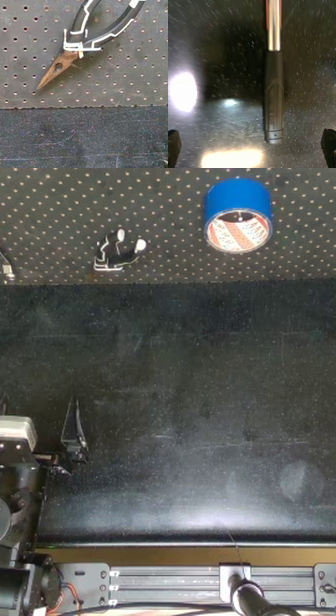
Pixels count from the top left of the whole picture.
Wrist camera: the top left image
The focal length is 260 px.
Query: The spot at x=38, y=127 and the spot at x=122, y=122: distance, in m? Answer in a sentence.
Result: The spot at x=38, y=127 and the spot at x=122, y=122 sit about 0.118 metres from each other.
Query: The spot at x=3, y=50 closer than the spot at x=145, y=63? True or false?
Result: True
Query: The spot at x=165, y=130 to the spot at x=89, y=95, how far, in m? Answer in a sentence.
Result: Between the spot at x=165, y=130 and the spot at x=89, y=95, the distance is 0.110 metres.
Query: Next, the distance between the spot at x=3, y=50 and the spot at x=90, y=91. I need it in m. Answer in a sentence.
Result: Measured in 3D, the distance from the spot at x=3, y=50 to the spot at x=90, y=91 is 0.140 metres.
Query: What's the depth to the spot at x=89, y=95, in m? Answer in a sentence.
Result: The camera depth at the spot at x=89, y=95 is 0.389 metres.
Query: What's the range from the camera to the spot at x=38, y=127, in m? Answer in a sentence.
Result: Judging by eye, the spot at x=38, y=127 is 0.340 metres from the camera.
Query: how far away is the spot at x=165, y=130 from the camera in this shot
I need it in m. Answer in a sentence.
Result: The camera depth at the spot at x=165, y=130 is 0.379 metres.
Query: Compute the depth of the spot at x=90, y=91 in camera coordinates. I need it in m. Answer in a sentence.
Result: The depth of the spot at x=90, y=91 is 0.386 metres.
